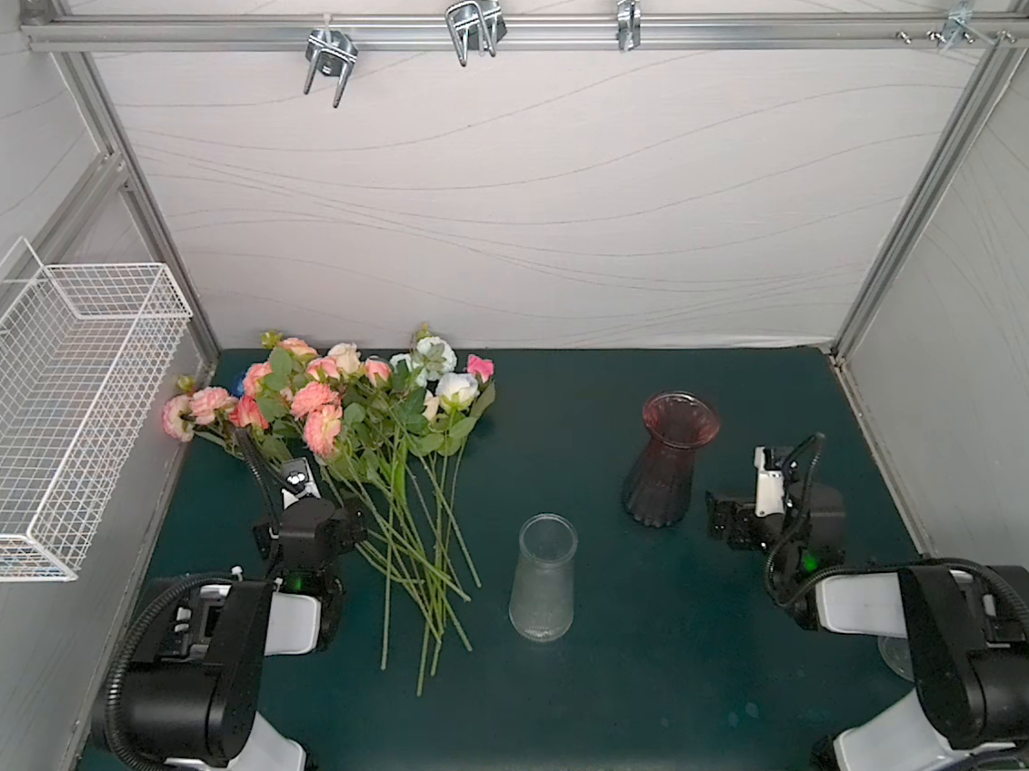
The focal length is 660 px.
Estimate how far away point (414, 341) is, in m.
1.184
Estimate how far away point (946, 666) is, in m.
0.480
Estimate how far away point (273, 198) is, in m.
1.034
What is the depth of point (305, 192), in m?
1.030
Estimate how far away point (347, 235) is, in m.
1.081
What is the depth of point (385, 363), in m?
1.147
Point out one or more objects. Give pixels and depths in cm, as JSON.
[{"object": "red ribbed glass vase", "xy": [661, 498], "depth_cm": 95.0}]
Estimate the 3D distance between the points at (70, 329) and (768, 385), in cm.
108.7
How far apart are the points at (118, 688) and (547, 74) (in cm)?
84.3
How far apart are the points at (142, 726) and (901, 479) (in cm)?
113.8
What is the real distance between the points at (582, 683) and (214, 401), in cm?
71.2
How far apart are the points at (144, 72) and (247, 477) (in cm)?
60.1
